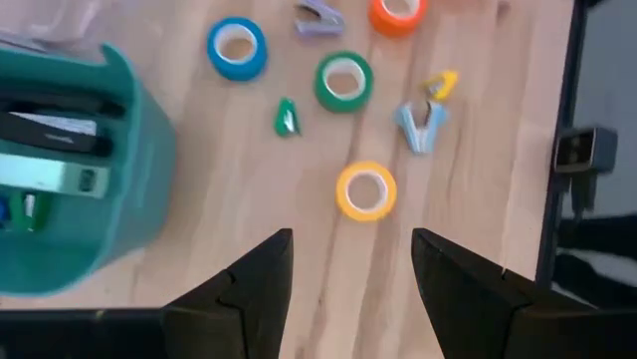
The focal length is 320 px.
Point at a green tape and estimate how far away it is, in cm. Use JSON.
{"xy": [343, 61], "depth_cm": 34.1}
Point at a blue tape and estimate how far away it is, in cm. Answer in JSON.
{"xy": [240, 70], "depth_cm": 33.5}
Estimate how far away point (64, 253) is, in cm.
31.3
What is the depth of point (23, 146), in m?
0.322
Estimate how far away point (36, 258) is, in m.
0.297
